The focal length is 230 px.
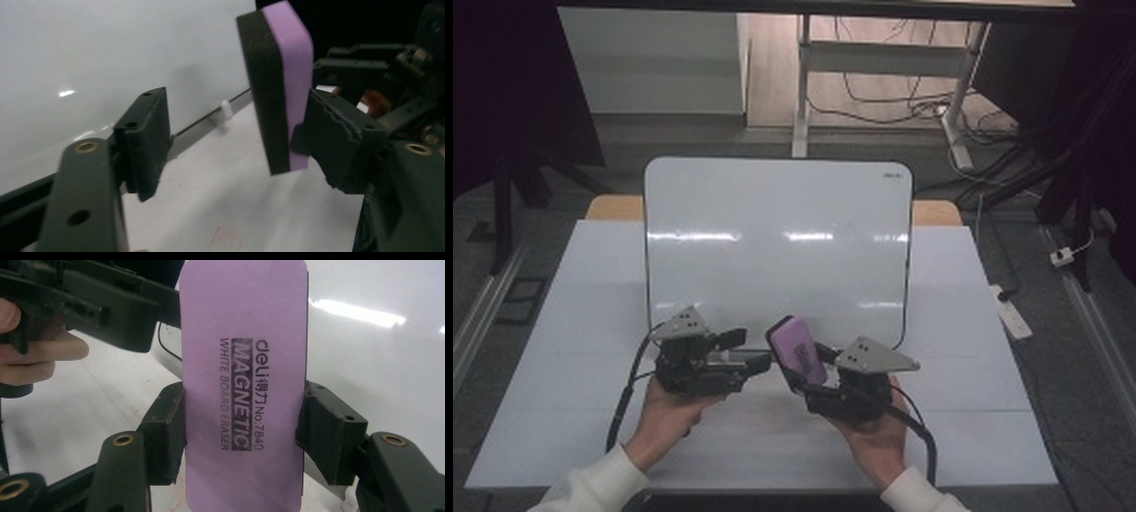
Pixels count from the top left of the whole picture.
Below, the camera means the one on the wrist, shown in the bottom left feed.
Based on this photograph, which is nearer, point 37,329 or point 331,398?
point 331,398

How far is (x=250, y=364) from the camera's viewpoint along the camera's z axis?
0.090 metres

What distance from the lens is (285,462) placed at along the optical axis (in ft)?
0.310

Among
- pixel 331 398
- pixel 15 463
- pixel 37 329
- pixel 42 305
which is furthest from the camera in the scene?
pixel 15 463

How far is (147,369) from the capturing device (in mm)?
318

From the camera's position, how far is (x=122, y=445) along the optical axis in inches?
2.62

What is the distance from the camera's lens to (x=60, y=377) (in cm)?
31.7

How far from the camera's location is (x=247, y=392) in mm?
91

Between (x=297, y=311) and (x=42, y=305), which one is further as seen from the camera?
(x=42, y=305)

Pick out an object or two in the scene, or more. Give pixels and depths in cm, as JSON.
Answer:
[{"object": "purple whiteboard eraser", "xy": [244, 390], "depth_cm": 9.1}]

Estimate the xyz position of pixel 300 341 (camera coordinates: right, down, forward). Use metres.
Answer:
(0.030, -0.017, 0.088)

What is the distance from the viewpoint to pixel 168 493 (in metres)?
0.184

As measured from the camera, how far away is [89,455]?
0.218 meters

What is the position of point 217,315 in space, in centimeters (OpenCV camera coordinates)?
(-0.1, -2.8, 8.9)

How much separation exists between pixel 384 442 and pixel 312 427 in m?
0.025

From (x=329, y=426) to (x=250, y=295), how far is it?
0.055 meters

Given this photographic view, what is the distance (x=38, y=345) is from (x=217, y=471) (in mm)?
165

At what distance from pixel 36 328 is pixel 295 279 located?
187 mm
